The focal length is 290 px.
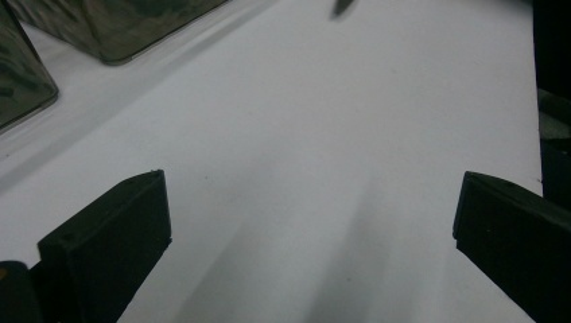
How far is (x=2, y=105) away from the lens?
139 millimetres

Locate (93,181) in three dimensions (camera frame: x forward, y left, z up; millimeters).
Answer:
(136, 90, -9)

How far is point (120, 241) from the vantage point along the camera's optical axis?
0.064 meters

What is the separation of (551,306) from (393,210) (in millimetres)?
87

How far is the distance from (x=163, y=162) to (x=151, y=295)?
63mm

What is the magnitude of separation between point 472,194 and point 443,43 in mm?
234

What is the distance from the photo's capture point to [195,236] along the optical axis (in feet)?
0.417

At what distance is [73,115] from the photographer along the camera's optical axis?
0.157 meters

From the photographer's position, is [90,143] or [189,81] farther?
[189,81]

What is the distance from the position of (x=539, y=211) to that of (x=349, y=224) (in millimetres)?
83

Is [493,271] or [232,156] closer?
[493,271]

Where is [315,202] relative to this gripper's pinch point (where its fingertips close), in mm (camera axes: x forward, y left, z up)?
(32, -5, -13)

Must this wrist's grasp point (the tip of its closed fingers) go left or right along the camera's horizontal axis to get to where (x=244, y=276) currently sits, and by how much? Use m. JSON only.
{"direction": "left", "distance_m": 0.027}

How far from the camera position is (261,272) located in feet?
0.401

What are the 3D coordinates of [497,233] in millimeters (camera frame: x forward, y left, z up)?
(74, -54, -18)

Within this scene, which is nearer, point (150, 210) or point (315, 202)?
point (150, 210)

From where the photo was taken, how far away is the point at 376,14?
0.917 ft

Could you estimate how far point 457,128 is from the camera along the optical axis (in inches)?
7.67

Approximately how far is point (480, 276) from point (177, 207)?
0.471 ft

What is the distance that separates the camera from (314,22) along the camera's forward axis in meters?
0.253

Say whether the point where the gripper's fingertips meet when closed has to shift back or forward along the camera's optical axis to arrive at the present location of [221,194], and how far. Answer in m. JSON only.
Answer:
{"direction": "forward", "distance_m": 0.028}

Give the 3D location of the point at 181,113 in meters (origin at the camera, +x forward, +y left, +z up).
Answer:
(0.168, 0.060, 0.028)

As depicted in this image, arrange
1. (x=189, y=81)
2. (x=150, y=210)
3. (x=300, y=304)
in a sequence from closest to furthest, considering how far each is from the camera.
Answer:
(x=150, y=210) < (x=300, y=304) < (x=189, y=81)

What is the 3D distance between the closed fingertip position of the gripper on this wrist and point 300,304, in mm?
50

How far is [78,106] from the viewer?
16.1 cm

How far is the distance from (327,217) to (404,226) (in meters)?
0.039

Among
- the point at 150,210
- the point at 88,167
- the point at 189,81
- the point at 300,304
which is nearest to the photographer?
the point at 150,210
